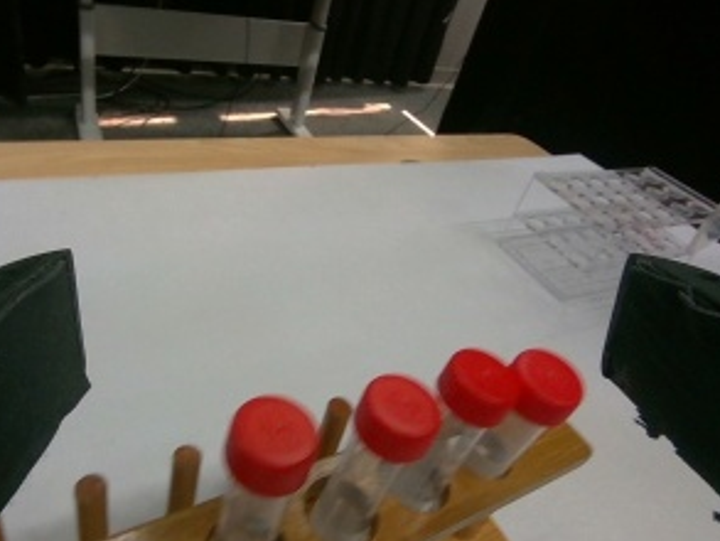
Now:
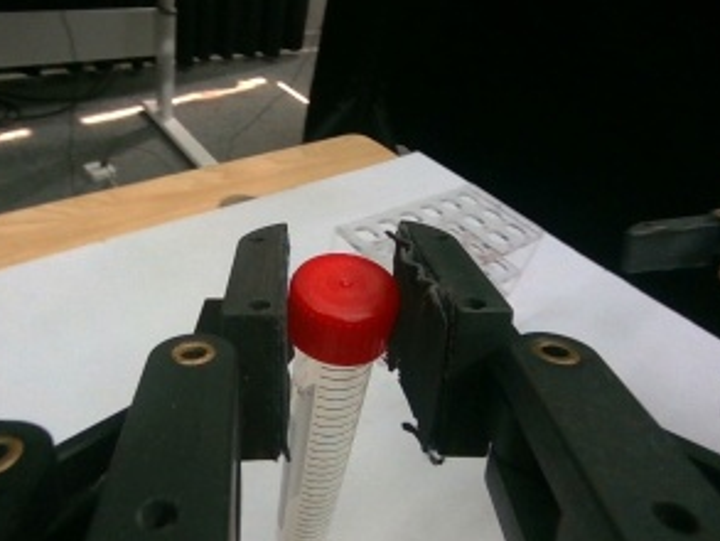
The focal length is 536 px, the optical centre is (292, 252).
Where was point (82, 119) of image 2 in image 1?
[221, 116]
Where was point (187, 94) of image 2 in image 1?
[317, 109]
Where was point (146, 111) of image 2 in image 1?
[279, 117]
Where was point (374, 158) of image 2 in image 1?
[534, 155]
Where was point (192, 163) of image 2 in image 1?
hidden
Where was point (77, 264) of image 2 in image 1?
[294, 178]
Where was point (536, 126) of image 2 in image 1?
[685, 168]
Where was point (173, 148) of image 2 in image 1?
hidden
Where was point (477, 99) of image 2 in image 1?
[621, 137]
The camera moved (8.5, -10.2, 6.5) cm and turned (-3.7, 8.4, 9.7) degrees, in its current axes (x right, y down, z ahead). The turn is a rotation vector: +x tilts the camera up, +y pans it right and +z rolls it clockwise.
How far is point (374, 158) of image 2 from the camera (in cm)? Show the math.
In image 1: (534, 155)
Lens distortion: small
Without the rotation = (534, 155) rotated by (3.7, -8.4, -9.7) degrees = (426, 93)
Shift in y = 93 − 158 = -65 px
Pixels from centre = 93 − 252 = -159 px
Depth = (focal length × move down − pixels from centre × move ahead) / shift = (536 × (-10.2) − (-159) × 6.5) / (-65) = (-5467.2 − (-1033.5)) / (-65) = -4433.7 / (-65) = 68.2 cm
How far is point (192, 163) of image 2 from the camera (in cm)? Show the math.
In image 1: hidden, so can't triangulate
Depth ≈ 174.0 cm
